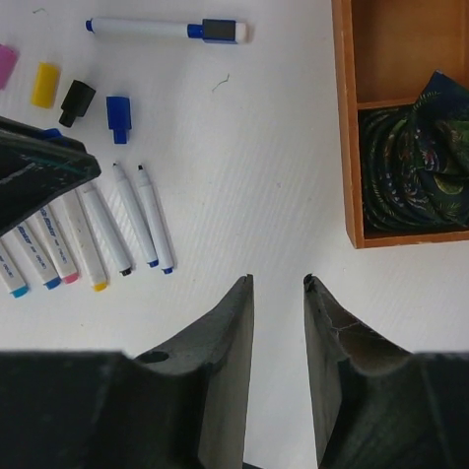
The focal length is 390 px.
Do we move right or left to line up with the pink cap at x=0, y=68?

Left

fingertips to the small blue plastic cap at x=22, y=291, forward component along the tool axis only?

8.4 centimeters

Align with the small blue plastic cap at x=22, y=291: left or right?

Left

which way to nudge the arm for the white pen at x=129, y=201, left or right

Left

